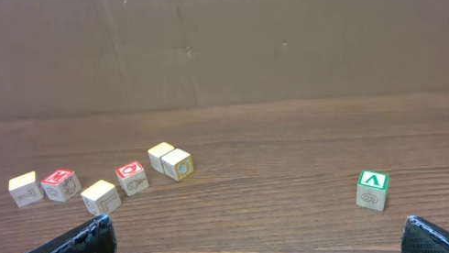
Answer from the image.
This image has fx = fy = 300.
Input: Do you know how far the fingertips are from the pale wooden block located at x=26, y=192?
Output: Roughly 43.4 cm.
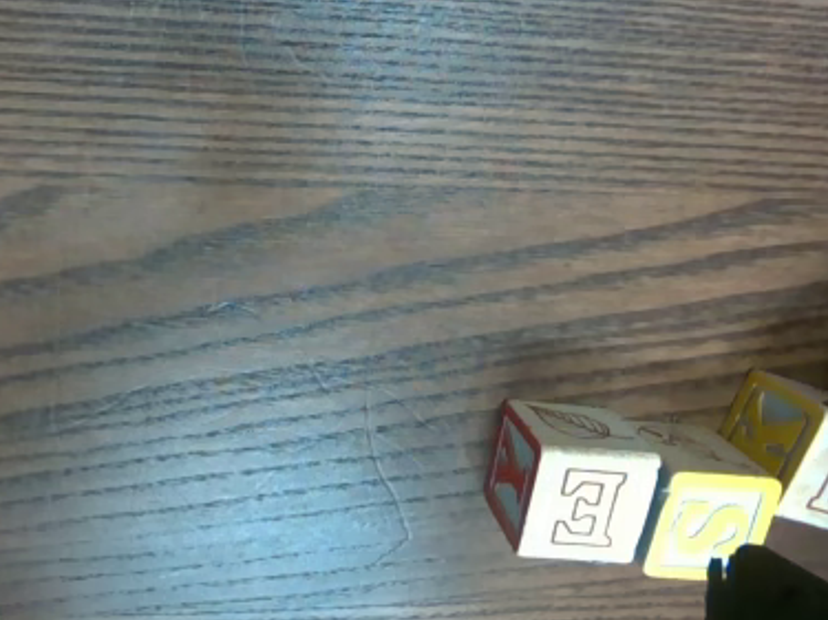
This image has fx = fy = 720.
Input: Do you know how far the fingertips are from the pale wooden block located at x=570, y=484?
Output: Roughly 9.1 cm.
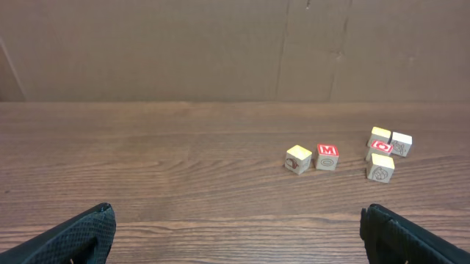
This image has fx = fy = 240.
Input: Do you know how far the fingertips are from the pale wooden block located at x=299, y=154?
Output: Roughly 29.6 cm.
